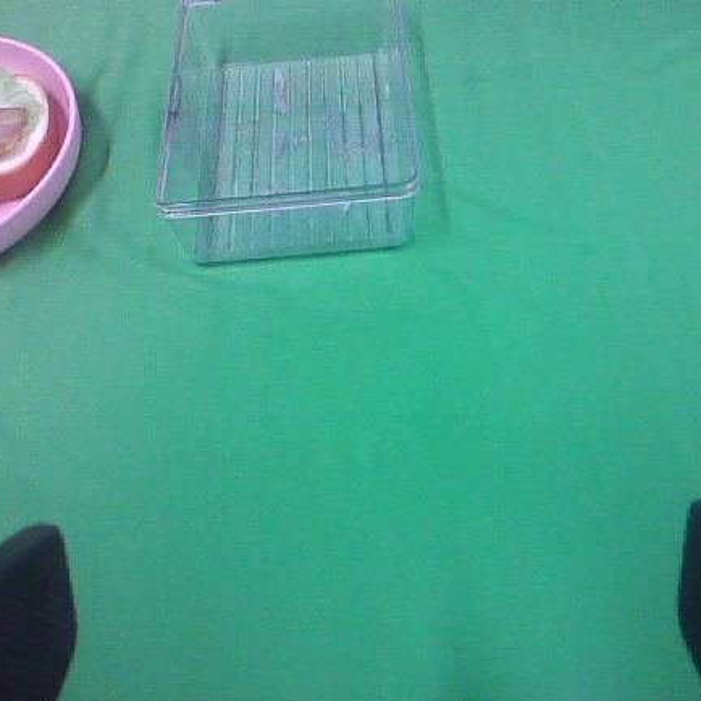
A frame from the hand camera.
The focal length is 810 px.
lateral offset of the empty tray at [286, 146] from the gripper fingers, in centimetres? 3.8 cm to the left, approximately.
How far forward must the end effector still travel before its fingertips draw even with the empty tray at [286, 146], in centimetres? Close to 39.4 cm.
